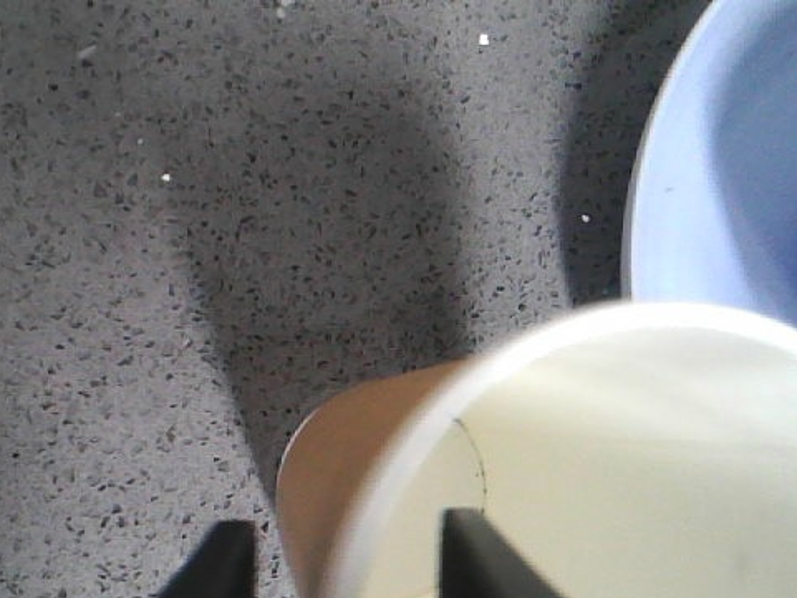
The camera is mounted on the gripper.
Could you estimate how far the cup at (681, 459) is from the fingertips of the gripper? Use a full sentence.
The cup at (681, 459) lies roughly 6.2 centimetres from the fingertips.
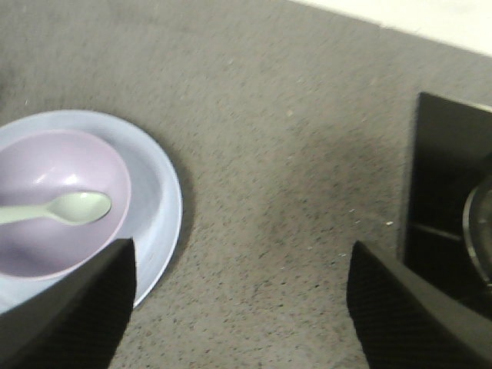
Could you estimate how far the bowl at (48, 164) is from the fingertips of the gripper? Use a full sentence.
The bowl at (48, 164) lies roughly 30.7 centimetres from the fingertips.
